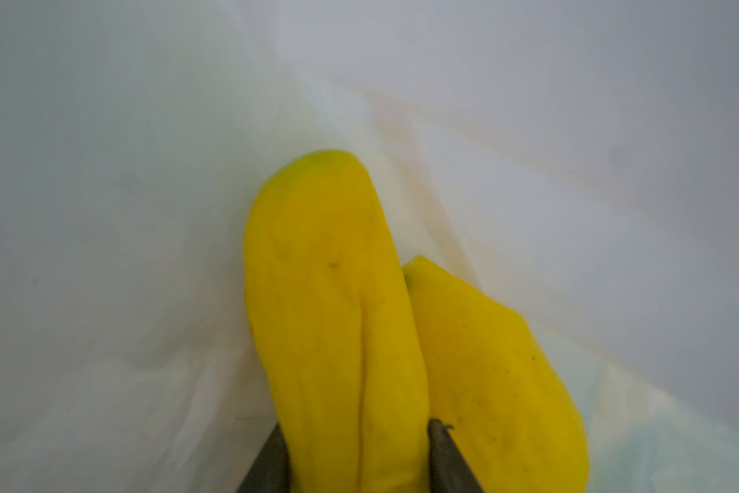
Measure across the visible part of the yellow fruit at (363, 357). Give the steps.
Real size: about 3.6 cm
Edges: (268, 378), (418, 346)
Apparent size = sqrt((418 - 268)^2 + (378 - 346)^2) = 153 px
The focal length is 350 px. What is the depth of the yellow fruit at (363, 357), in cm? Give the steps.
Depth = focal length * real size / apparent size = 350 * 3.6 / 153 = 8.2 cm
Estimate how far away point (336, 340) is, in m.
0.077
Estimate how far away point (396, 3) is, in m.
0.167
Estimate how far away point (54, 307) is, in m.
0.079
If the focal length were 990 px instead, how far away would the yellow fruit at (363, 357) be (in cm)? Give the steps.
Depth = focal length * real size / apparent size = 990 * 3.6 / 153 = 23.3 cm
